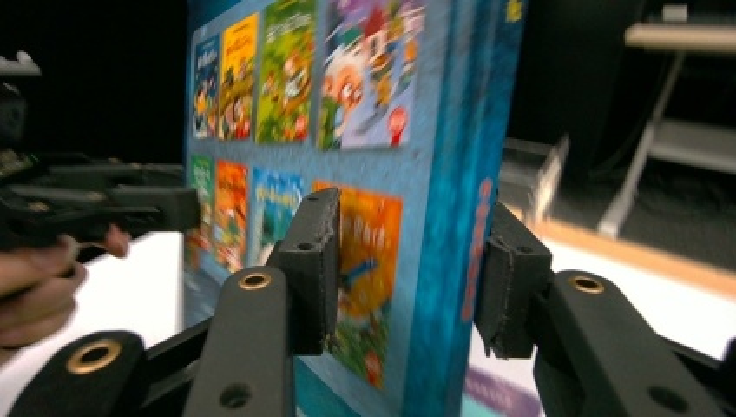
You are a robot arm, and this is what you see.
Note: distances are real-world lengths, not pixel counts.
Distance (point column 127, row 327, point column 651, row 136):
1852 millimeters
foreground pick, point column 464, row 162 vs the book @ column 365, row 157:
point column 464, row 162
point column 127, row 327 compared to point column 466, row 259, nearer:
point column 466, row 259
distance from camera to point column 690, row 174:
1865 millimeters
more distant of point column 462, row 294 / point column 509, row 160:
point column 509, row 160
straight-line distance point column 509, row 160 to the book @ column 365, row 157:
343 millimeters
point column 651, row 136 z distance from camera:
1520 millimeters
